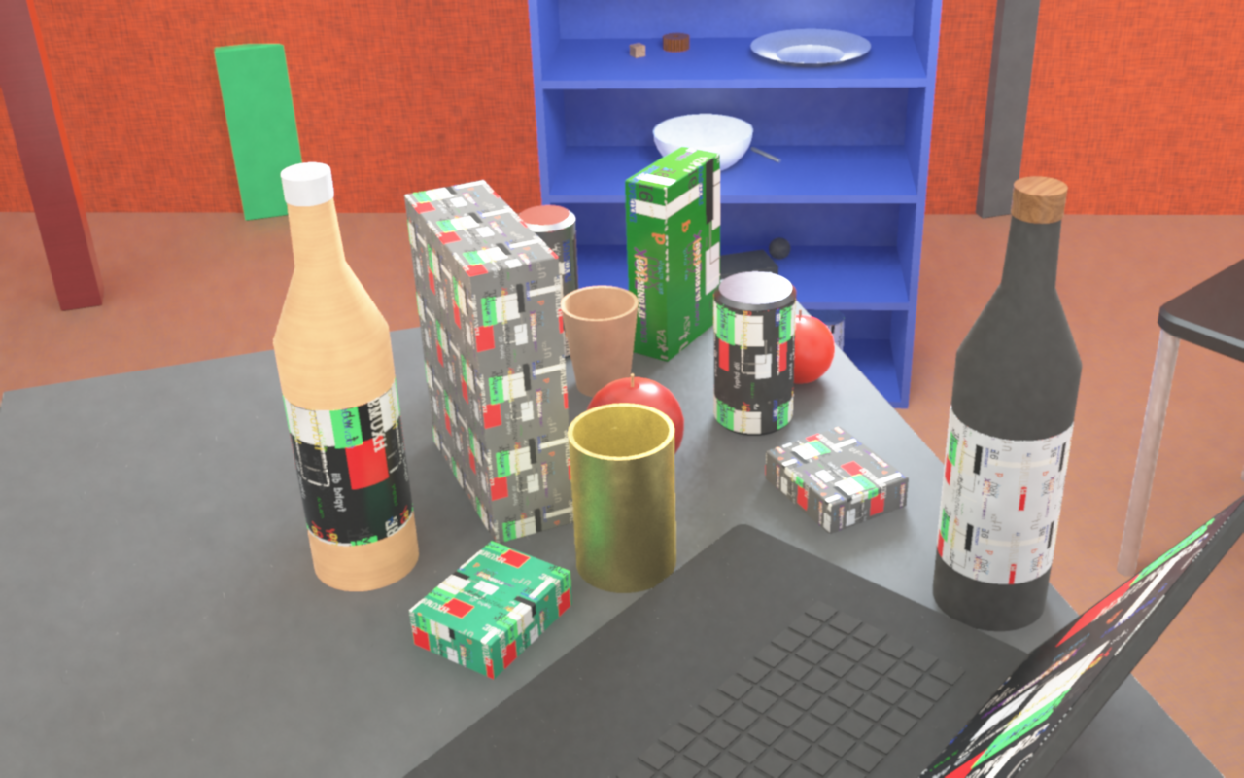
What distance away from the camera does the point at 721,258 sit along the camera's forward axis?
264.3cm

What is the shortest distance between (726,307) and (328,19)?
98.41 inches

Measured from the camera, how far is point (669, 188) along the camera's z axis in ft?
3.834

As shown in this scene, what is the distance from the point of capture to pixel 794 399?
1183mm

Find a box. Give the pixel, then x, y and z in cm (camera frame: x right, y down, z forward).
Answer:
(491, 609), at (-8.6, 14.5, 90.4)

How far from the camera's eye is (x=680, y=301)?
1.238 meters

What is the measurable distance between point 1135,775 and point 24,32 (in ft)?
8.846

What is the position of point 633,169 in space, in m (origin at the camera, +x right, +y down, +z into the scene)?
(0.021, -0.409, 2.560)

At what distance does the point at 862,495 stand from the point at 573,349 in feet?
0.978

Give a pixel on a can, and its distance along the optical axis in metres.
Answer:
(754,352), 1.090 metres

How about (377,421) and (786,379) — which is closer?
(377,421)

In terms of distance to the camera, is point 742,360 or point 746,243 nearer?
point 742,360

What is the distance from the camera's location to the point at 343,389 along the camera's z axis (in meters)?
0.893

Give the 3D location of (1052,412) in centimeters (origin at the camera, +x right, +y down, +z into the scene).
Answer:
(26.1, 1.4, 83.1)

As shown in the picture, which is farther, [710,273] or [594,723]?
[710,273]

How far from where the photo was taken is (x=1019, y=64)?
3206 mm

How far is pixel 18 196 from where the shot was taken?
3.618 metres

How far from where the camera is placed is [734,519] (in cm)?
103.3

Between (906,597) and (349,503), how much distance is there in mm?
384
